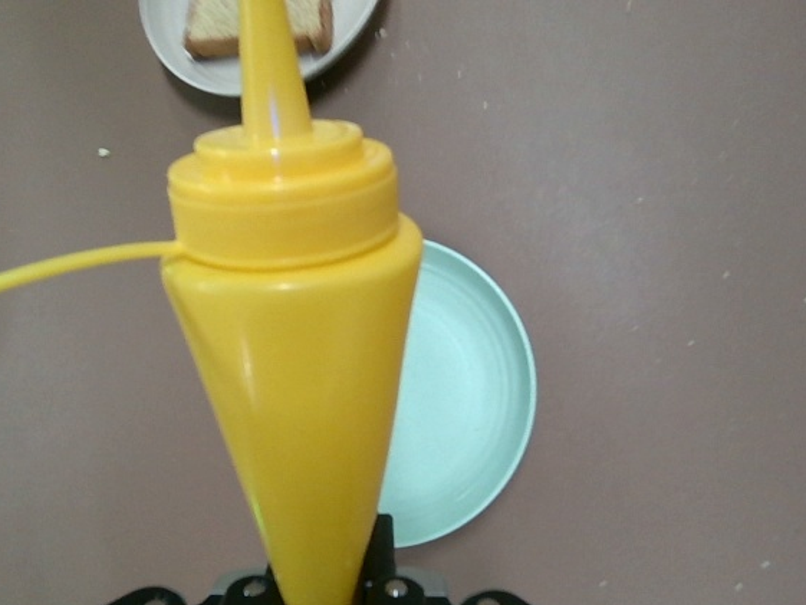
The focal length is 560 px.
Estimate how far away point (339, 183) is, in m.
0.074
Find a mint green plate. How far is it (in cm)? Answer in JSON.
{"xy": [469, 381], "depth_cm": 35.8}
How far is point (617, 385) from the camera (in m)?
0.343
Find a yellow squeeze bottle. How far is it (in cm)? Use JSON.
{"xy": [290, 279], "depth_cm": 7.3}
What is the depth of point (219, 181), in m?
0.074
